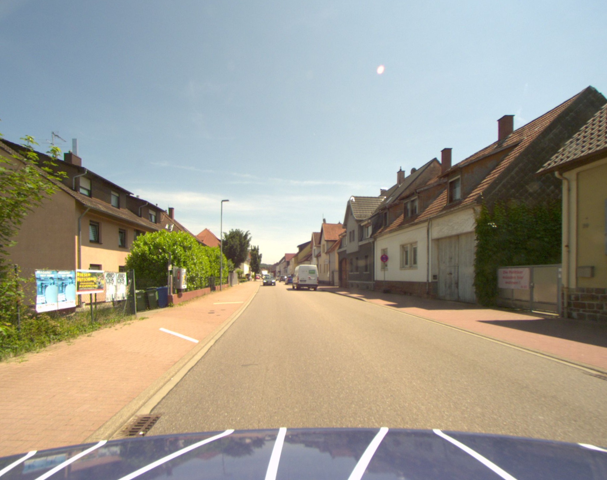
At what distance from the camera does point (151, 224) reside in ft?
86.3

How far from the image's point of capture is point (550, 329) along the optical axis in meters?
8.58

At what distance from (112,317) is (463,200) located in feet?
51.3

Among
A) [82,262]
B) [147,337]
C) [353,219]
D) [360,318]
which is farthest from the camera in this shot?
[353,219]

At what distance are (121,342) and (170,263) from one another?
301 inches

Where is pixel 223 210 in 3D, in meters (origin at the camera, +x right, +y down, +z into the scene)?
(-7.38, -2.55, 27.16)

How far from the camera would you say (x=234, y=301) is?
1745cm

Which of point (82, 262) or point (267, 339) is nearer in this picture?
point (267, 339)

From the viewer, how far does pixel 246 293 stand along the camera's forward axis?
24.1 metres

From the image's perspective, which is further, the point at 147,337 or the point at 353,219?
the point at 353,219

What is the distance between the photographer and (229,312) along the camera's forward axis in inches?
508

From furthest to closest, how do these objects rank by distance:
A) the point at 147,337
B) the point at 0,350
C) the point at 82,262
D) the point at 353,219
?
1. the point at 353,219
2. the point at 82,262
3. the point at 147,337
4. the point at 0,350

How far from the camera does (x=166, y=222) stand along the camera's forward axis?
37744 millimetres

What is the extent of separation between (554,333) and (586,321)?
77.7 inches

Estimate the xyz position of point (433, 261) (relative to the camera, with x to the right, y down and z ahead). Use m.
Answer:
(7.29, 1.31, 17.47)

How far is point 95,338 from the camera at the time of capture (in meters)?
6.99

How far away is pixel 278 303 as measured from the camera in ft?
53.8

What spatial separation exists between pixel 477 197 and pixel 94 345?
1536 cm

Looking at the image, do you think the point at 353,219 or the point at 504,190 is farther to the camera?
the point at 353,219

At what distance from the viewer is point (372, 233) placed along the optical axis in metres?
26.8

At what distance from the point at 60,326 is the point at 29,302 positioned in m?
1.15

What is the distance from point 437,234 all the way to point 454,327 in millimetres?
8660

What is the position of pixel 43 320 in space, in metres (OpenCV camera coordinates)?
(-5.89, 1.80, 6.21)
